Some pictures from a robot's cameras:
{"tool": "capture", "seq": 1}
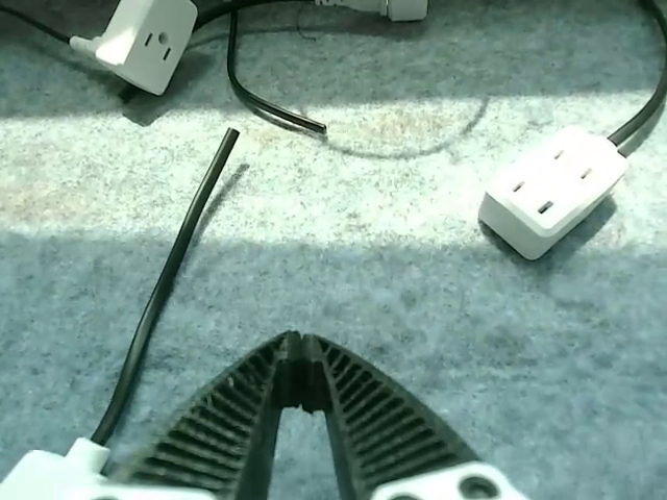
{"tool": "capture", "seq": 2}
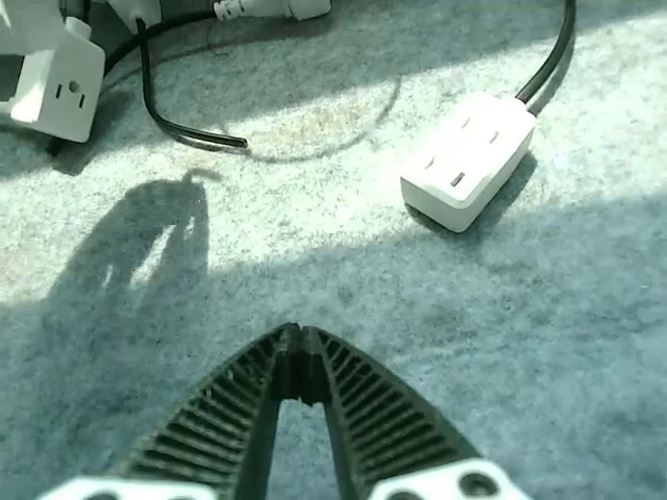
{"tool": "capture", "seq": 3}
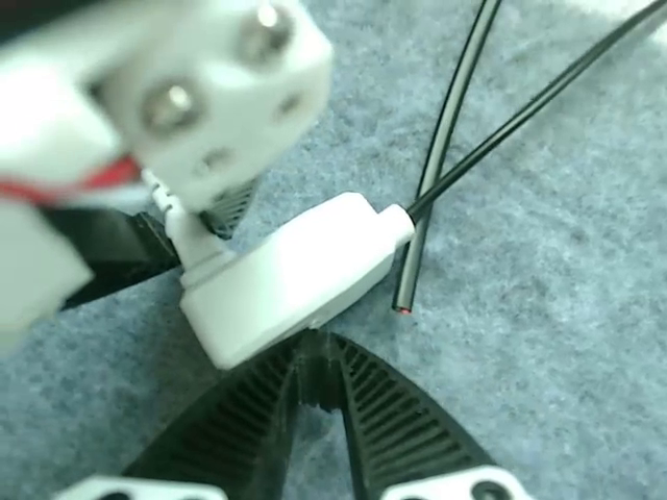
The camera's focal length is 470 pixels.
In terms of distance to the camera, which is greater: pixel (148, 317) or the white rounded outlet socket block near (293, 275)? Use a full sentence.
Of pixel (148, 317) and the white rounded outlet socket block near (293, 275), the more remote from the camera is pixel (148, 317).
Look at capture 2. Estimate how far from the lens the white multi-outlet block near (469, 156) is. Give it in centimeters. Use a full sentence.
Measured from the camera, the white multi-outlet block near (469, 156) is 16.5 cm away.
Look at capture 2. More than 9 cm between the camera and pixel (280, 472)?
Yes.
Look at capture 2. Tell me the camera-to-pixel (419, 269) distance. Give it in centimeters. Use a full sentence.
The estimated depth of pixel (419, 269) from the camera is 17.1 cm.
